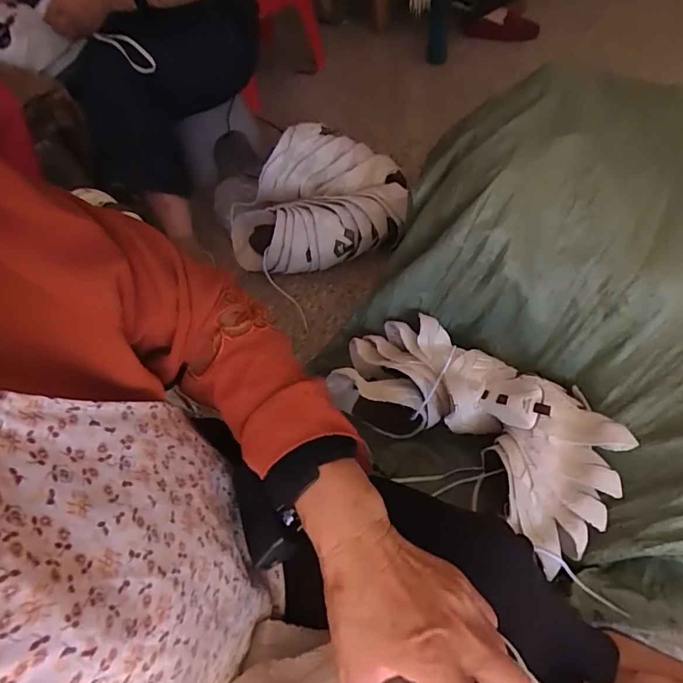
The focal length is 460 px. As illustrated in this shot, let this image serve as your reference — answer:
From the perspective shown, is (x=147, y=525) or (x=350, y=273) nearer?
(x=147, y=525)

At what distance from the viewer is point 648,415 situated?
2.204 feet

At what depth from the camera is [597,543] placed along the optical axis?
2.105ft

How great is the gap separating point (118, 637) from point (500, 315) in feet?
2.274

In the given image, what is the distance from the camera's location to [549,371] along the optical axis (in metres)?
0.791

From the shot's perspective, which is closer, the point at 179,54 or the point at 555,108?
the point at 555,108

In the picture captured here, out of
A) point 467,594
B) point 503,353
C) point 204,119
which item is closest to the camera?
point 467,594

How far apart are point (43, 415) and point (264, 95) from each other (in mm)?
1270

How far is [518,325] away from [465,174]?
0.259 m

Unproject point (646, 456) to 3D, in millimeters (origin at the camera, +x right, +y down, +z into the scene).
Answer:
(435, 164, 658)

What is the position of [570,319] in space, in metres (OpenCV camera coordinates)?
(0.363, -0.035, 0.730)

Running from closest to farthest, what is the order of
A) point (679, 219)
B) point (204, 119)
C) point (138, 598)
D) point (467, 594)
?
point (138, 598) → point (467, 594) → point (679, 219) → point (204, 119)

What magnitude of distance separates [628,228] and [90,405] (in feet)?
2.371

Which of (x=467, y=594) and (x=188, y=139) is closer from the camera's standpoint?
(x=467, y=594)

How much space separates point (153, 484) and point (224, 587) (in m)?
0.087

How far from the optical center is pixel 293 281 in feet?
3.473

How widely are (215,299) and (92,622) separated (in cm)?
20.0

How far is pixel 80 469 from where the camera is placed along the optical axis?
0.218 m

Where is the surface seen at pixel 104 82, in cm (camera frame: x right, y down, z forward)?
(-44.3, -48.5, 86.4)

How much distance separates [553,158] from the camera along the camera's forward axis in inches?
27.05

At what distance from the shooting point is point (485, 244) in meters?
0.686

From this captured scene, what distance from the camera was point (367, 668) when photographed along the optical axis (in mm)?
265

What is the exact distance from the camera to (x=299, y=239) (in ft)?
3.161
